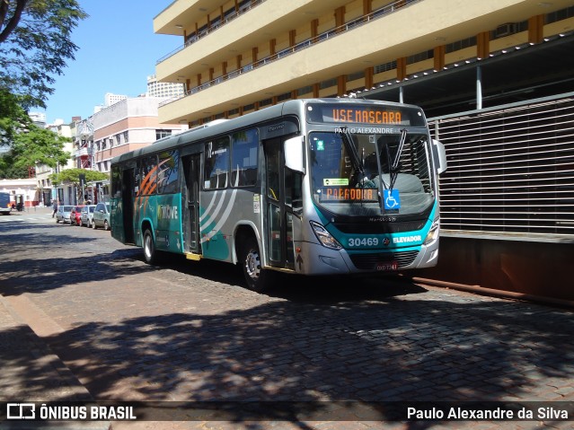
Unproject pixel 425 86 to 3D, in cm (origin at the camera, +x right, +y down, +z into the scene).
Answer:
(298, -277, 1230)

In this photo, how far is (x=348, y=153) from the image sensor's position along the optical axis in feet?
28.2

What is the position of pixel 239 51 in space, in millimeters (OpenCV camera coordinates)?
(-2704, -9281, 32377)

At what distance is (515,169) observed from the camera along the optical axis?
895 cm

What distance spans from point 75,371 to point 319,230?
12.6 ft

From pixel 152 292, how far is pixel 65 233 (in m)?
21.8

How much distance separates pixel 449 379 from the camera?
5.10 m

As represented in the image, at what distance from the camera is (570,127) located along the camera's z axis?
803cm

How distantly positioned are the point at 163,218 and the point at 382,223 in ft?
22.6

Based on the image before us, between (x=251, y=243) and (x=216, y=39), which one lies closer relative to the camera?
(x=251, y=243)

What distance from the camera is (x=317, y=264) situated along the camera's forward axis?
8.23 meters

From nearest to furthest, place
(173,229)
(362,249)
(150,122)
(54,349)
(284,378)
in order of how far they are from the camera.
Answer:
1. (284,378)
2. (54,349)
3. (362,249)
4. (173,229)
5. (150,122)

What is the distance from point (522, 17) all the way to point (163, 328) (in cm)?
1569

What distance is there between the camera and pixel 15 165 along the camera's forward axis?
36107 millimetres

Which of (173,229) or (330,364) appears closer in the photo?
(330,364)

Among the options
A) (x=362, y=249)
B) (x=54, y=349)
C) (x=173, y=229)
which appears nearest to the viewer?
(x=54, y=349)

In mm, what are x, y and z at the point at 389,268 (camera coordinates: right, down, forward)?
(1546, 814, 8608)

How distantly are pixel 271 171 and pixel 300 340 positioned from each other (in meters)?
3.50

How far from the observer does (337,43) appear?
76.9 ft

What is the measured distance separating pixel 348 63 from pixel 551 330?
18.2 metres

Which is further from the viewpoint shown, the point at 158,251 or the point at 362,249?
the point at 158,251

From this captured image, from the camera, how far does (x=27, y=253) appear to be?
63.1 ft

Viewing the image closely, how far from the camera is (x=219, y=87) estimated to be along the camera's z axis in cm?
3219
